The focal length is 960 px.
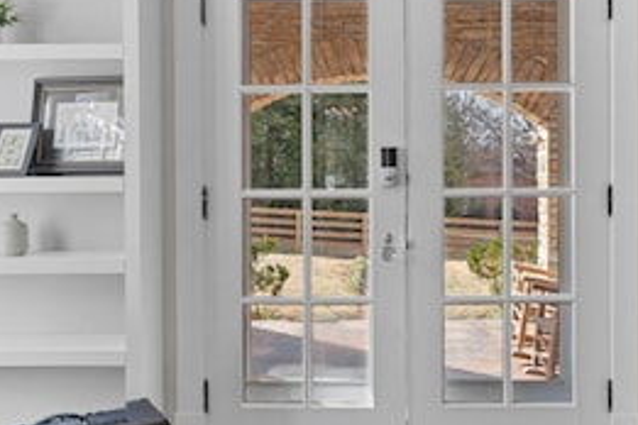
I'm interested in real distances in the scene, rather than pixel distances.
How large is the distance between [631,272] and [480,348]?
2.02ft

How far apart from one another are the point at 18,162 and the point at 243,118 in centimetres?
80

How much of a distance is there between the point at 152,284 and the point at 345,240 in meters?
0.70

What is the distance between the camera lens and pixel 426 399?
11.5 ft

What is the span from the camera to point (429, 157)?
3449mm

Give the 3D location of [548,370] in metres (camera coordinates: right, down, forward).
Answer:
(0.85, 0.58, 3.48)

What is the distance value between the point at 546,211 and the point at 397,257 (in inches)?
22.5

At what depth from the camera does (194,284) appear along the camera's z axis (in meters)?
3.54

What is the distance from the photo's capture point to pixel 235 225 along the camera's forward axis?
354 centimetres

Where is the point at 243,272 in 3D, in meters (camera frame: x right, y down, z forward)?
(-0.27, 0.22, 3.55)

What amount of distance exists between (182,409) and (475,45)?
67.1 inches

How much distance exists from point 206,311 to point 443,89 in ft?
3.90

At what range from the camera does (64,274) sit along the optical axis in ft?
11.5

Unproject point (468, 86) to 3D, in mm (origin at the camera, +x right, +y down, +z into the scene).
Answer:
(542, -456, 3410)

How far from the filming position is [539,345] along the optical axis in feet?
11.4

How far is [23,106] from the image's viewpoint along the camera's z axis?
11.6 feet

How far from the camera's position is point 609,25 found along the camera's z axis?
336 cm

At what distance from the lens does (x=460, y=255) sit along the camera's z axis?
11.4ft
